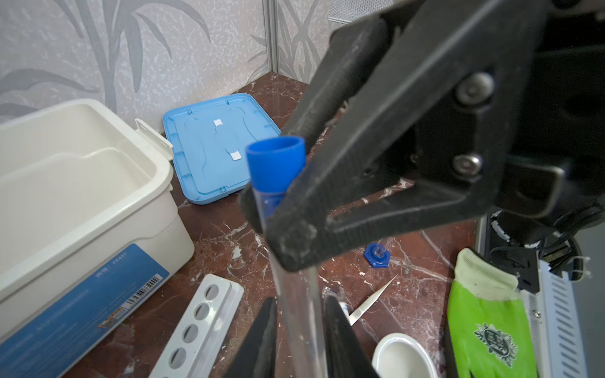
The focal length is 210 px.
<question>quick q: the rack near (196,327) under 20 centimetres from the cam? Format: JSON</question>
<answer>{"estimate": false}</answer>
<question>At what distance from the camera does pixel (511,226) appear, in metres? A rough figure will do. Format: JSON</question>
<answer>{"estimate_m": 0.36}</answer>
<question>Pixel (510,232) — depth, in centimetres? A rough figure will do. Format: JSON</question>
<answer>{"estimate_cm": 36}</answer>
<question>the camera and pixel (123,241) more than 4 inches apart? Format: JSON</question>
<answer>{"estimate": true}</answer>
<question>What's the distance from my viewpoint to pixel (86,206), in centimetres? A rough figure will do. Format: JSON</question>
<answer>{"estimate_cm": 35}</answer>
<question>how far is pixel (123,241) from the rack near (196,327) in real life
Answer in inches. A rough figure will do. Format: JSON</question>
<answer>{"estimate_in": 5}</answer>
